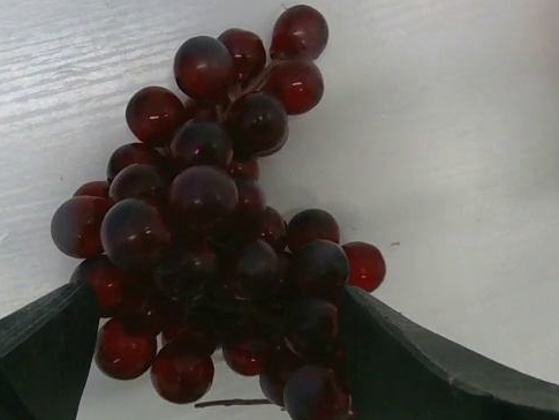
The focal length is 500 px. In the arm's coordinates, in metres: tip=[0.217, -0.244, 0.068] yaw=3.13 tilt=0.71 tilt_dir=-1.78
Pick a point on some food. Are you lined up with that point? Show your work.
Food: pixel (212, 278)
Going straight down, the gripper lands at: (213, 287)
Offset right in the image ≈ -0.001 m
Offset up in the image ≈ 0.006 m
Image right, in the arm's axes = (cos(yaw), sin(yaw)) = (cos(3.13), sin(3.13)) = (-1.000, 0.012)
Image up, in the arm's axes = (-sin(yaw), cos(yaw)) = (-0.012, -1.000)
Move = offset right × image right + offset up × image up = -0.001 × (-1.000, 0.012) + 0.006 × (-0.012, -1.000) = (0.001, -0.006) m
Target = tip + move = (0.217, -0.244) + (0.001, -0.006) = (0.218, -0.250) m
Length of the move = √(0.001² + (-0.006)²) = 0.006 m
Lined up (within 0.02 m)? 0.006 < 0.02, so yes
